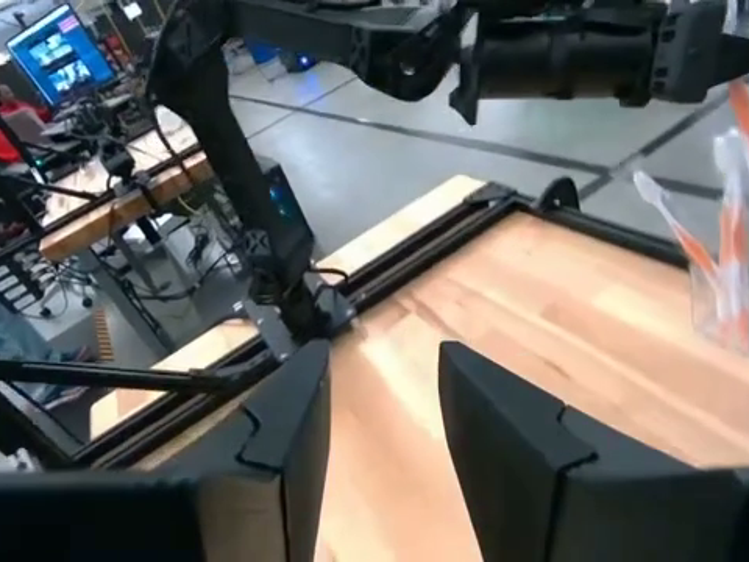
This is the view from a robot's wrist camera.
how far is the toothbrush located at (x=741, y=102) in front of gripper along the direction its pointing
(in centimeters) Number only.
31.6

If I wanted my jaws lined up with the toothbrush located at (x=741, y=102), how far would I slide sideways (centimeters)? Number only. Use signs: + is right.
29.7

how far is the toothbrush located at (x=741, y=102) off the gripper line vertically in the hand cam
(in centimeters) Number only. Use signs: + is down.
-4.6

